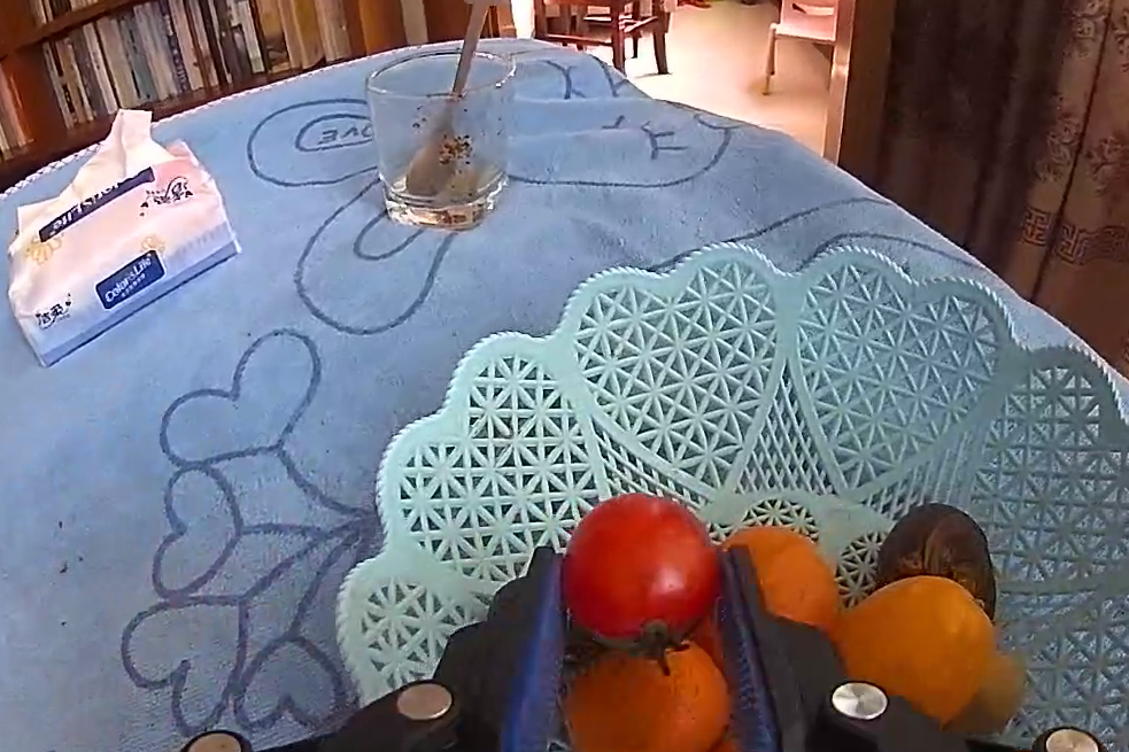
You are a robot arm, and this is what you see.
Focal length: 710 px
If the image were flipped so that up becomes down, which side of the dark avocado would the red tomato located at (641, 565) be on, right or left? Answer: Left
In a left-right mirrored copy of the photo, which side of the red tomato located at (641, 565) is the dark avocado on, left or right? Answer: Left
Is less or more of the pale green lattice basket located at (763, 364) found on the photo's right half than on its left half? Answer: More
Treated as a south-up map, would the red tomato located at (641, 565) lie to the north of the tissue pack? Answer: Yes
In a camera frame with z pointing forward, is the z-offset from the dark avocado to the red tomato located at (641, 565) positive or negative? Answer: Negative
